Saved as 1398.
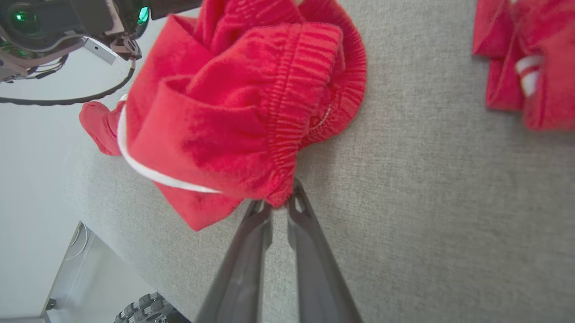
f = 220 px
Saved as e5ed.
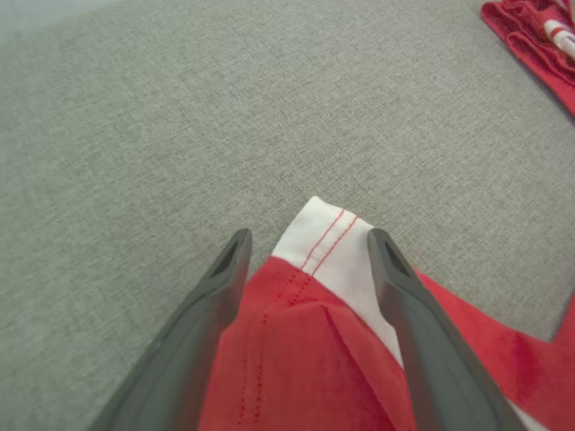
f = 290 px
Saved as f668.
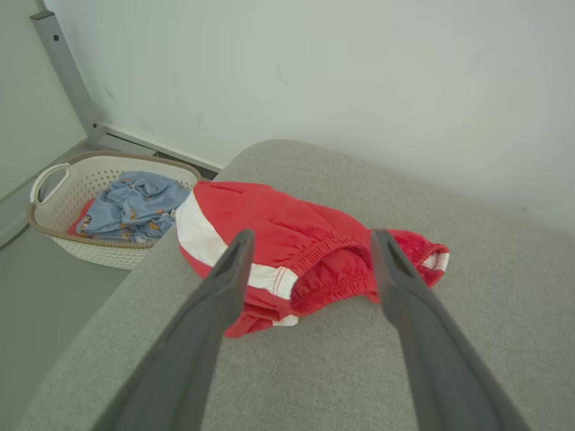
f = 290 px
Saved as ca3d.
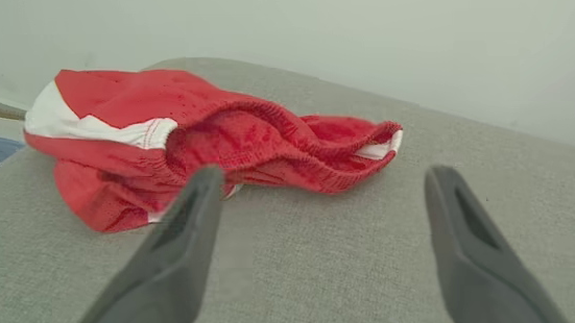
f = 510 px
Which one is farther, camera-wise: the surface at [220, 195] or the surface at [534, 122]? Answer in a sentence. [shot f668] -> I'd go with the surface at [534, 122].
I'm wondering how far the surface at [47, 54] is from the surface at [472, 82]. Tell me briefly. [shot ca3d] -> 25.6 inches
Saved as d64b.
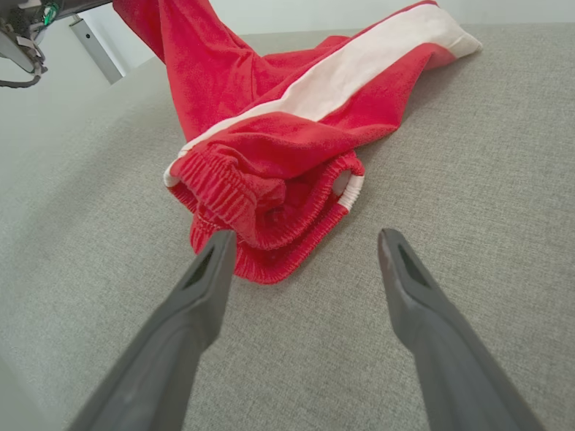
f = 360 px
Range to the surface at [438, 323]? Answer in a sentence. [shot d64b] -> That's 2.9 inches.
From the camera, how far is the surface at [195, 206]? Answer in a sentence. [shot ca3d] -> The depth is 3.9 inches.
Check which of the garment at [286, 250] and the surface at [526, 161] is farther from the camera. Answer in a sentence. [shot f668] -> That's the surface at [526, 161].
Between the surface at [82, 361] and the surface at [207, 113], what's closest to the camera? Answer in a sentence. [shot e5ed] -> That would be the surface at [82, 361].
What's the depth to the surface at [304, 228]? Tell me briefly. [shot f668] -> Maybe 9.9 inches.
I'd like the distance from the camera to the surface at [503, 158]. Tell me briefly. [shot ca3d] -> Depth: 16.5 inches.
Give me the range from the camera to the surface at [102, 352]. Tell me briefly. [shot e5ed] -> Roughly 3.7 inches from the viewpoint.
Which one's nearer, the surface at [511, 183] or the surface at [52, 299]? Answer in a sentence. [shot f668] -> The closer one is the surface at [511, 183].
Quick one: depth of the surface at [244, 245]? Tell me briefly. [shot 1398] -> Close to 2.6 inches.
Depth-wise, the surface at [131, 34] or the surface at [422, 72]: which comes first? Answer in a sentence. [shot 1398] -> The surface at [422, 72] is closest.
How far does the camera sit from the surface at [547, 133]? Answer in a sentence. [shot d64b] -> It's roughly 7.6 inches from the lens.
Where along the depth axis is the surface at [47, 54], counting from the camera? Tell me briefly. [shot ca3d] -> Somewhere near 32.2 inches.
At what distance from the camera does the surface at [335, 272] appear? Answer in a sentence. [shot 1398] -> I'd say 2.3 inches.
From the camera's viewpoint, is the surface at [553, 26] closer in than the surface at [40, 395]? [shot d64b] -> no
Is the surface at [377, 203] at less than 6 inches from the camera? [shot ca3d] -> no
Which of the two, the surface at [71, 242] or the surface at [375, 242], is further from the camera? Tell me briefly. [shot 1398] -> The surface at [71, 242], by depth.
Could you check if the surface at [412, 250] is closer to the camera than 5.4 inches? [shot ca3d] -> no
